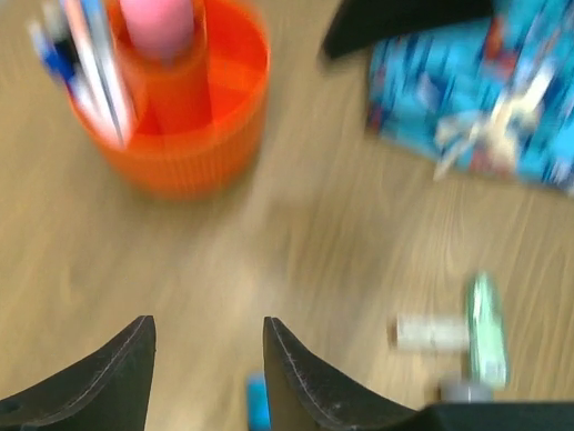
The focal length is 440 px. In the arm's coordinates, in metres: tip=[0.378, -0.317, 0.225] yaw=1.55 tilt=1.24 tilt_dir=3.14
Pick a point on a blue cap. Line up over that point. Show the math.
Blue cap: pixel (258, 402)
Spot straight below the gripper: (233, 388)
Error right in the image ≈ 0.018 m
Error up in the image ≈ -0.012 m
Image right, in the arm's axes = (cos(yaw), sin(yaw)) = (cos(1.55), sin(1.55)) = (0.021, 1.000)
Image up, in the arm's axes = (-sin(yaw), cos(yaw)) = (-1.000, 0.021)
Move = error right * image right + error up * image up = 0.018 * (0.021, 1.000) + (-0.012) * (-1.000, 0.021) = (0.012, 0.018) m
Goal = tip + move = (0.378, -0.317) + (0.012, 0.018) = (0.390, -0.299) m
Length of the move = sqrt(0.012^2 + 0.018^2) = 0.022 m
Lined up to begin with (within 0.02 m)? 0.022 >= 0.02, so no
